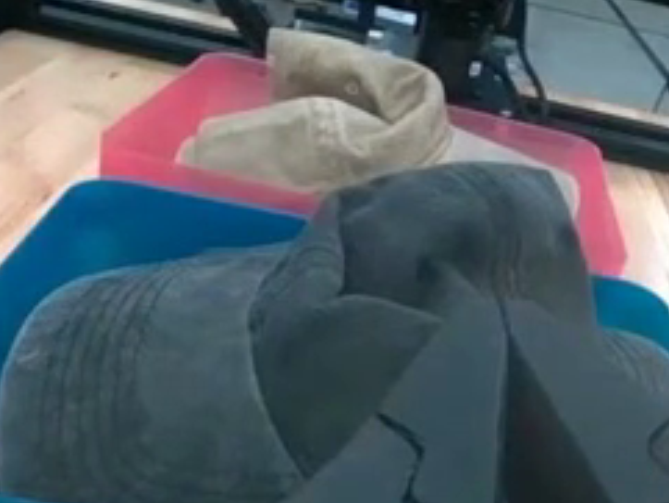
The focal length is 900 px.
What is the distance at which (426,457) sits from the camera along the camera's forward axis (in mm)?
67

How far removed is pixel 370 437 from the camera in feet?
0.23

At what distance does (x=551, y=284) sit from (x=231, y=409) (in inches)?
4.44

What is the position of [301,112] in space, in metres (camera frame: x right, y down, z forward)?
(-0.015, -0.068, 0.438)

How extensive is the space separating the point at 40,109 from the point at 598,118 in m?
0.47

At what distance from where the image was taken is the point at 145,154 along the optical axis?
0.43 meters

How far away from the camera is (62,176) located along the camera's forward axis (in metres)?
0.54

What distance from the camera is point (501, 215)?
0.948 ft

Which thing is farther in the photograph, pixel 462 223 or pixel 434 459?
pixel 462 223

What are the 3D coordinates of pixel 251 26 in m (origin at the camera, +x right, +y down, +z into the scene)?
(-0.067, -0.186, 0.737)

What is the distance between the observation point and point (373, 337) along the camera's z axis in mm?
241

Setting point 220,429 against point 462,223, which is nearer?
point 220,429

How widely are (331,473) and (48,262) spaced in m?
0.30

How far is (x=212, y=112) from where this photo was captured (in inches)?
20.52

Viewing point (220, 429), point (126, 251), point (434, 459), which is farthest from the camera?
point (126, 251)

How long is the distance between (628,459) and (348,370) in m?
0.17

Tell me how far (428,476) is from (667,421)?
0.87 inches

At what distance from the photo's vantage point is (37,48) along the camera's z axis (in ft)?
2.37

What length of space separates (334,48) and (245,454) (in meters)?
0.32

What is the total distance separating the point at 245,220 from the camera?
38.0 cm

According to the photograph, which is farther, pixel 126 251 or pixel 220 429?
pixel 126 251

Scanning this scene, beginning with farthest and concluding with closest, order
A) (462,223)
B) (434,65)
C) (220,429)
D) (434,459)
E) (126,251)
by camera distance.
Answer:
1. (434,65)
2. (126,251)
3. (462,223)
4. (220,429)
5. (434,459)

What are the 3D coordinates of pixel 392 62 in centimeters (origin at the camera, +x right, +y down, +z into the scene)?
(3.3, -10.6, 49.6)
